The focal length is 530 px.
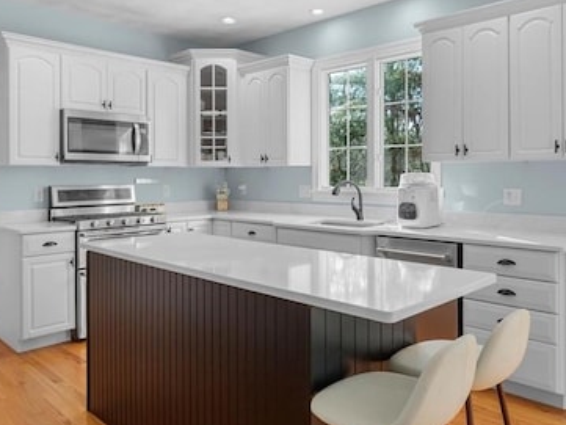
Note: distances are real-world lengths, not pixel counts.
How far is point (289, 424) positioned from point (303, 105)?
337cm

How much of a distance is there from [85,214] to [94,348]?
6.51ft

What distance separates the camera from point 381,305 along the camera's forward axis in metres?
1.48

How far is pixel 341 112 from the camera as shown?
4.65 m

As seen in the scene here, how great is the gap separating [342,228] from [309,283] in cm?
199

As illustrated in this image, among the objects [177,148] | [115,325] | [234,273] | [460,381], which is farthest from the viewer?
[177,148]

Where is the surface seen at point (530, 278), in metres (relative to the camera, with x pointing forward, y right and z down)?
(2.90, 1.37, 0.36)

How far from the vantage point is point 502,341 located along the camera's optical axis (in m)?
1.71

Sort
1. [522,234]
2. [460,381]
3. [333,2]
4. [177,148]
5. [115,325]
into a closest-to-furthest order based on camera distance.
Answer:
1. [460,381]
2. [115,325]
3. [522,234]
4. [333,2]
5. [177,148]

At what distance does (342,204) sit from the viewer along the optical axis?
463 cm

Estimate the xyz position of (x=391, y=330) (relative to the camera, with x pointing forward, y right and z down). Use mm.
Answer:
(2020, 412, 442)

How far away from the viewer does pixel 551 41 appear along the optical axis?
2.98 m

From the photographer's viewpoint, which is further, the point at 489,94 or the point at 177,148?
the point at 177,148

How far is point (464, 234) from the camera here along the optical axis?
10.6 ft

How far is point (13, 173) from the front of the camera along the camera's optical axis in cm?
431

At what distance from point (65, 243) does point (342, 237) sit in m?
2.08

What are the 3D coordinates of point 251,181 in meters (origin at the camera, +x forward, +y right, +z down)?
(5.47, -0.32, -0.33)

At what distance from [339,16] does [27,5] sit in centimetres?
257

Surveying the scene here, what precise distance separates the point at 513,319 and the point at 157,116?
3819 millimetres

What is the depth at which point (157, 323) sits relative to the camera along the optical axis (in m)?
2.38

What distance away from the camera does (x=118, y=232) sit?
4277mm

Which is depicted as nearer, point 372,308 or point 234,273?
point 372,308
